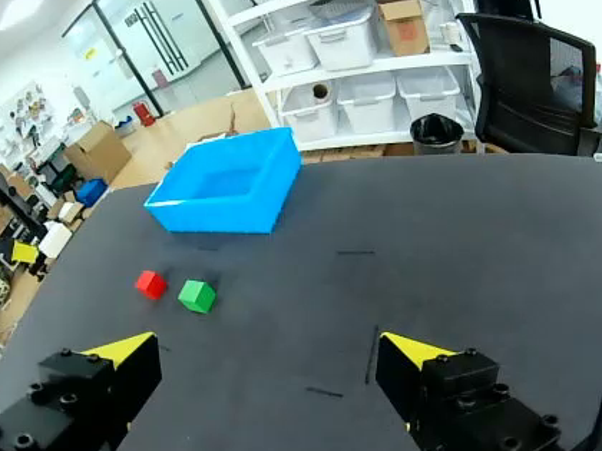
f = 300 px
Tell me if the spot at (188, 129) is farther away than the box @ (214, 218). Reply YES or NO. YES
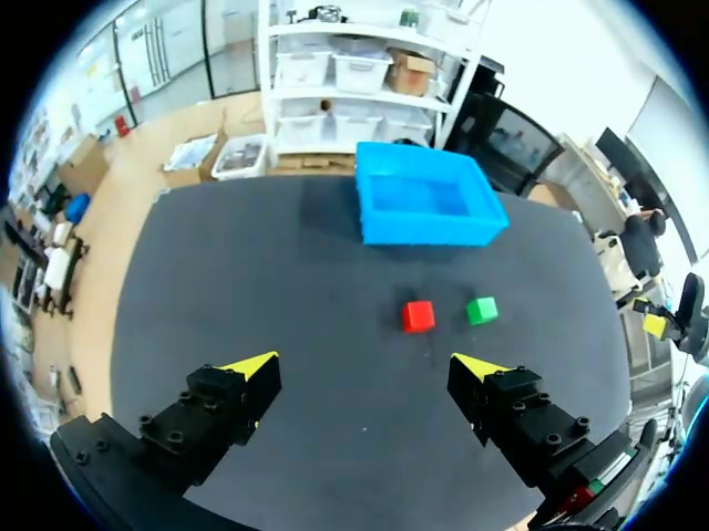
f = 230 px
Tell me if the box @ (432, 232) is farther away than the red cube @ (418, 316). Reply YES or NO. YES
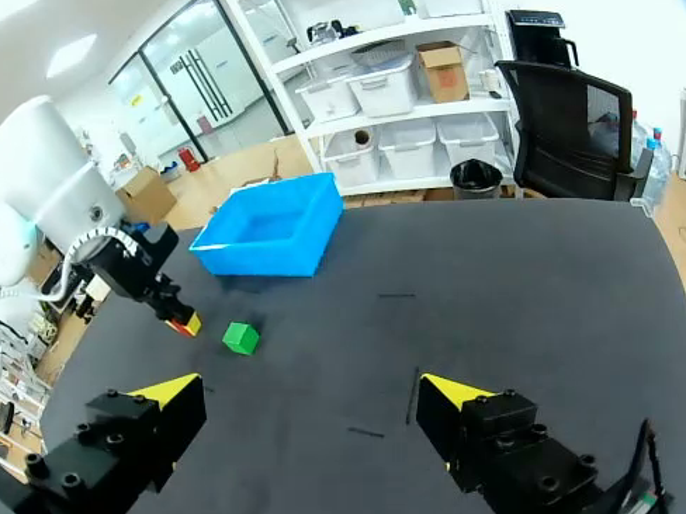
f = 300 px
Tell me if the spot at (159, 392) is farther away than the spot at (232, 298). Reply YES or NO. NO
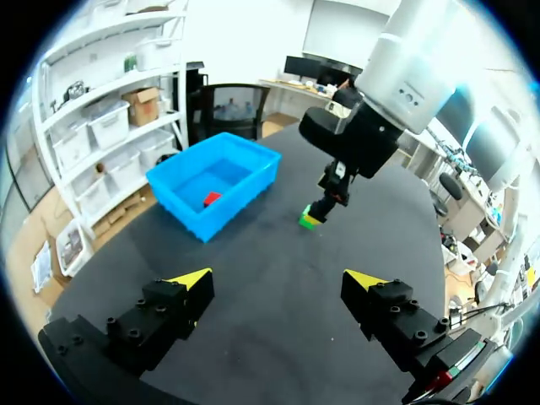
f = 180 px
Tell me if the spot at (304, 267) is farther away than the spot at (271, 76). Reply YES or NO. NO
